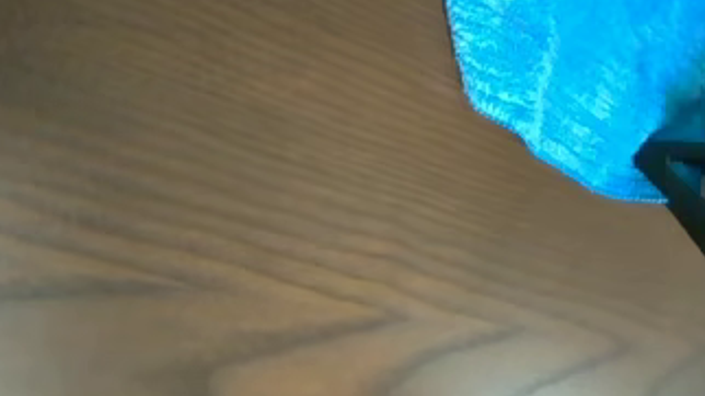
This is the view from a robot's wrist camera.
Prompt: From this vantage point, how far off is the point at [649, 370] (millimetres)? Answer in JSON.
Response: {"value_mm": 466}

Prompt: which is deeper the point at [141, 248] or the point at [555, 169]
Answer in JSON.
Response: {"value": "point at [555, 169]"}

Prompt: please estimate depth for the point at [3, 149]
In millimetres, please. Answer in JSON.
Response: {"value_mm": 213}

Prompt: How far from the camera would you say the point at [336, 97] is (millimetres)? Answer in JSON.
Response: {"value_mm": 276}

Prompt: When you look at this photo, can you tell me which of the two, the point at [620, 338] or the point at [211, 303], is positioned farther away from the camera that took it? Answer in JSON.
Response: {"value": "point at [620, 338]"}

Prompt: What's the spatial distance between the point at [620, 338] and the point at [649, 370] (millimetres)? Answer in JSON.
Response: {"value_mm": 49}

Prompt: Q: distance between the point at [555, 169] and the point at [211, 303] (millimetres)? Answer in JSON.
Response: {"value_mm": 188}

Prompt: dist the point at [336, 97] to the point at [141, 248] (millimetres)? Answer in JSON.
Response: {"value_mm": 93}

